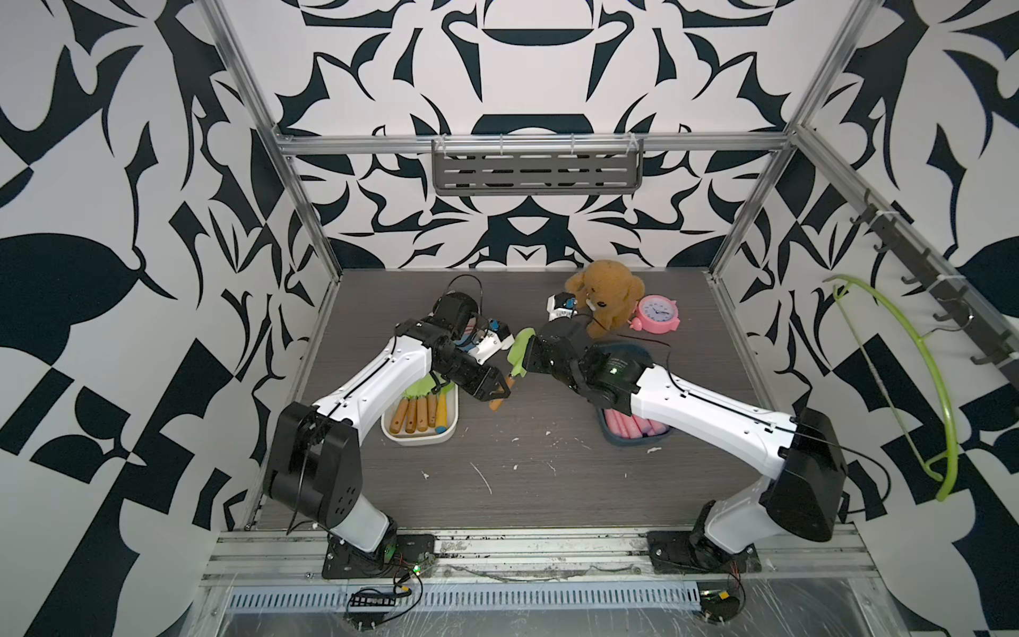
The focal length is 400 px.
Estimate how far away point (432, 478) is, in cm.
85.2
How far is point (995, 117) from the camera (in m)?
0.560
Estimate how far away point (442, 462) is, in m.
0.868
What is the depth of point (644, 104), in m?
0.891
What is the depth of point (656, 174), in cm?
102.8
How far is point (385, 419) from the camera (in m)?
0.868
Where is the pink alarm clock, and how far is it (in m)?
(654, 313), 1.101 m
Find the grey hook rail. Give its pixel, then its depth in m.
(998, 346), 0.514 m
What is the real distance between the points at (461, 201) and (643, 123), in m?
0.489
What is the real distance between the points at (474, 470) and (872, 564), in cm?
77.6
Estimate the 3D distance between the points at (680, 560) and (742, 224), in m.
0.857
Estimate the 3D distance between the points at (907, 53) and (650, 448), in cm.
84.9
